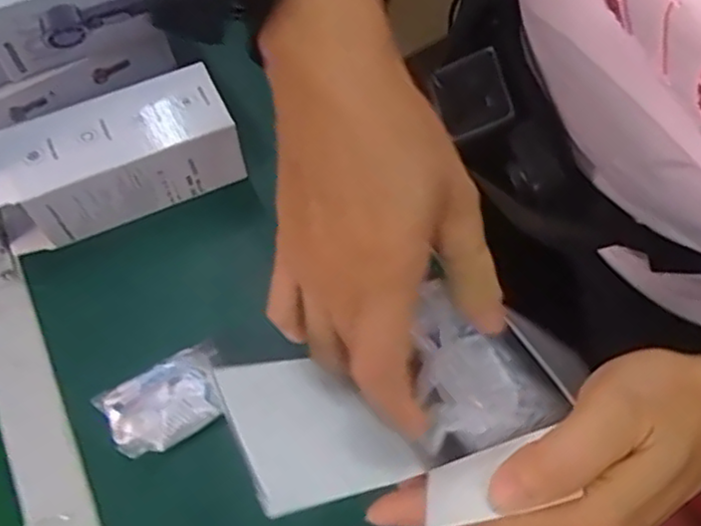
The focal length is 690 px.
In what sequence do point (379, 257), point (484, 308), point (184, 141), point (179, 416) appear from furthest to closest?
point (184, 141) → point (179, 416) → point (484, 308) → point (379, 257)

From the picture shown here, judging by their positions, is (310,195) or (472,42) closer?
(310,195)

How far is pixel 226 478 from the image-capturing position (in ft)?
1.576

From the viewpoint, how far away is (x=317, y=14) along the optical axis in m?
0.267

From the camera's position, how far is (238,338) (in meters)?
0.482

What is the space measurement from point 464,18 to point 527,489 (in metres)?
0.336

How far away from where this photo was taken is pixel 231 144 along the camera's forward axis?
1.780 feet

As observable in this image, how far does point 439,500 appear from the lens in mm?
261

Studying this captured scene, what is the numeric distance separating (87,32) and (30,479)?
32.1cm

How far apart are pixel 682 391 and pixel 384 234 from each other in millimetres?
122

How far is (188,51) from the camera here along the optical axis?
58.9cm

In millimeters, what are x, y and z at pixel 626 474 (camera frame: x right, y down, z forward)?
(95, 73, 231)

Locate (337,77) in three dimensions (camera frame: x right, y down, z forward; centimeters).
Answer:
(-0.5, -7.1, 26.4)

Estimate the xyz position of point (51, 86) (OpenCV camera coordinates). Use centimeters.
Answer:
(-23.2, -13.8, 55.1)

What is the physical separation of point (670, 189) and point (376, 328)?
0.171 metres

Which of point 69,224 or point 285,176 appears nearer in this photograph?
point 285,176

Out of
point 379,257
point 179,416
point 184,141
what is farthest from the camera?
point 184,141

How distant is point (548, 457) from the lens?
0.769 ft

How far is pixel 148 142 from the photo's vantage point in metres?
0.516

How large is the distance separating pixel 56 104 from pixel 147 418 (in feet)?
0.881

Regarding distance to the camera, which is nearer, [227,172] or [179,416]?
[179,416]

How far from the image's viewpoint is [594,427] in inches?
9.15

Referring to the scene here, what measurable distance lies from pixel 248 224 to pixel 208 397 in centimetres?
17.2
